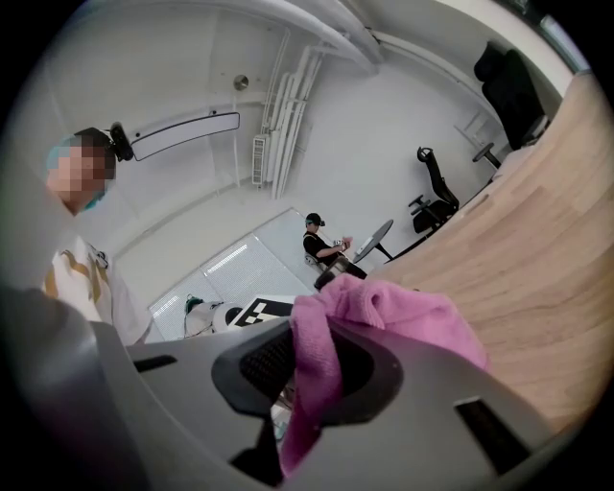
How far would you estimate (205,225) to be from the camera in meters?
2.255

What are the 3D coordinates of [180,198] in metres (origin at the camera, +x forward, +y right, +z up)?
(1.901, -2.198, 0.820)

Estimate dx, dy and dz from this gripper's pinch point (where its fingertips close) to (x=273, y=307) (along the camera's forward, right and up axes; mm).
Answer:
(52, -36, -18)

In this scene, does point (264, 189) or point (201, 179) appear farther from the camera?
point (264, 189)

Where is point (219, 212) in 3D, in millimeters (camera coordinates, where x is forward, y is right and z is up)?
(2446, -1736, 646)

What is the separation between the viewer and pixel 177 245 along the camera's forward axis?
6.381ft

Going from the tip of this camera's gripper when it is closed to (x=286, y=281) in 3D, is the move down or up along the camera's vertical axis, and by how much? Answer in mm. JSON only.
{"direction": "down", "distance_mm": 515}

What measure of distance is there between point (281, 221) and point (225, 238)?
1079 millimetres

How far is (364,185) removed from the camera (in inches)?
79.82

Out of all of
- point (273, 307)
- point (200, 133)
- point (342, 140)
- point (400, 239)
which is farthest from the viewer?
point (400, 239)

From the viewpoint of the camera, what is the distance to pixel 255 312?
0.149 meters

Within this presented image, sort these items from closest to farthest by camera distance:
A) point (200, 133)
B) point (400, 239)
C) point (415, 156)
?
point (200, 133)
point (415, 156)
point (400, 239)

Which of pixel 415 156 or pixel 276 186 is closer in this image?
pixel 415 156

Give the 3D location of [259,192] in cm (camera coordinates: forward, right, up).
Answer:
(292.0, -110.8, 116.7)

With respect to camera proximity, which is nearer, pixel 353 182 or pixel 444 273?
pixel 444 273

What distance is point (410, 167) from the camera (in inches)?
58.24

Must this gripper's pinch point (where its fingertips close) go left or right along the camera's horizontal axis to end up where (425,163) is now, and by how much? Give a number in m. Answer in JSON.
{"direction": "right", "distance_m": 1.369}

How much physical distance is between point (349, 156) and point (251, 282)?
2.422 meters

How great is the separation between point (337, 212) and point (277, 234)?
1.171m

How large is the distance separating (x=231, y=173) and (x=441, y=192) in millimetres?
3193

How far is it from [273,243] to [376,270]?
2.031 metres

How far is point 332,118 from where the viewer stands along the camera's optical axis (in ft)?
5.617

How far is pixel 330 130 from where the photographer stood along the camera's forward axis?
6.060 ft

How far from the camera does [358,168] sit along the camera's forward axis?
193.6 cm

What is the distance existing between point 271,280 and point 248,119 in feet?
8.612

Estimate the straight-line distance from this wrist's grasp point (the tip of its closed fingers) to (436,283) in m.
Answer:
0.378

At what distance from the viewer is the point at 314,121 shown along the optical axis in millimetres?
1899
